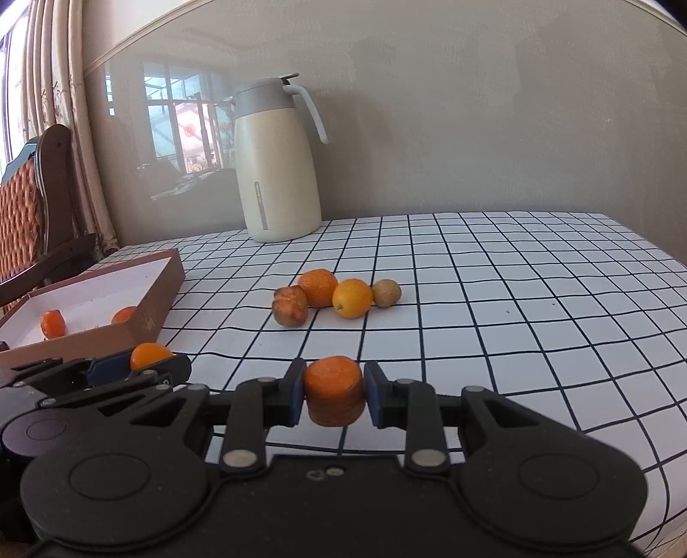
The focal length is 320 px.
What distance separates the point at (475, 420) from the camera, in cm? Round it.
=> 7 cm
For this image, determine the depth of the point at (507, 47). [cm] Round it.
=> 40 cm
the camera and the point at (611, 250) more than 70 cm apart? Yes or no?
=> No
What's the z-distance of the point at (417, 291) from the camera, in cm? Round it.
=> 31 cm
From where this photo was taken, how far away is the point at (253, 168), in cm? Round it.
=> 47 cm
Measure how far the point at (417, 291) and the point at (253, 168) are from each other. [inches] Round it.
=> 13 in
